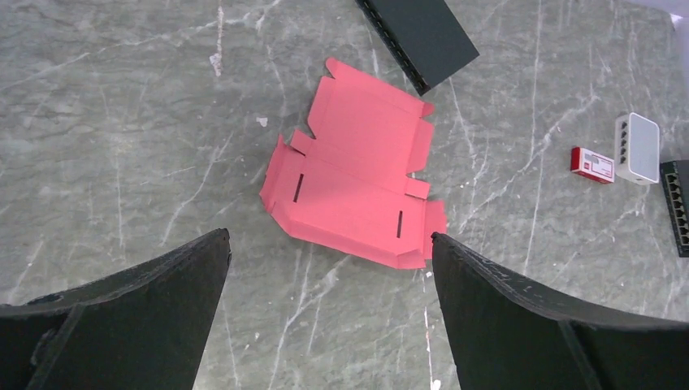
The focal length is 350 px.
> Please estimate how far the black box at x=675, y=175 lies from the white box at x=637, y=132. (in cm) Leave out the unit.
10.3
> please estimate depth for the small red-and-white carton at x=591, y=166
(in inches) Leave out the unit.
20.3
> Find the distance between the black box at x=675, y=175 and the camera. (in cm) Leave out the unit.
56.8
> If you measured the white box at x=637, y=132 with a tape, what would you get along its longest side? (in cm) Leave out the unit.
11.1
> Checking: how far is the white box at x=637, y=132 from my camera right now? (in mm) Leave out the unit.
552
